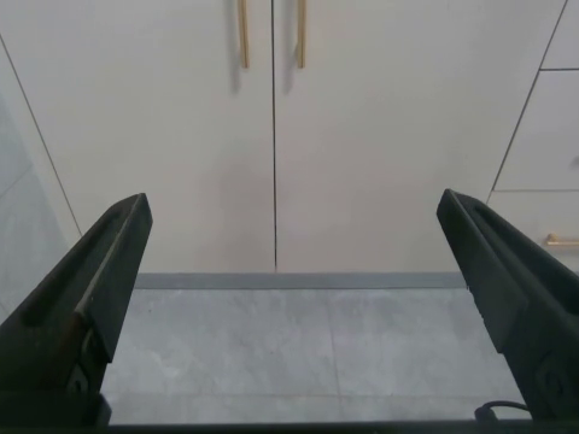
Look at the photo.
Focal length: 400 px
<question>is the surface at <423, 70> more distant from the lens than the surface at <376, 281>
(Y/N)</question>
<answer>N.</answer>
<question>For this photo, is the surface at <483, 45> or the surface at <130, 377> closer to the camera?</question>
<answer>surface at <483, 45></answer>
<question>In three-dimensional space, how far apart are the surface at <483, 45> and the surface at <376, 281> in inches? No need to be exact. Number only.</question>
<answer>22</answer>
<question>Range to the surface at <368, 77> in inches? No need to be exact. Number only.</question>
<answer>24</answer>
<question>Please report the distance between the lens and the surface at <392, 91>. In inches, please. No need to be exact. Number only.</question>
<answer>24</answer>
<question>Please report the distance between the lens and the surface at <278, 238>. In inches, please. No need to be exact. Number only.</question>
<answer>32</answer>
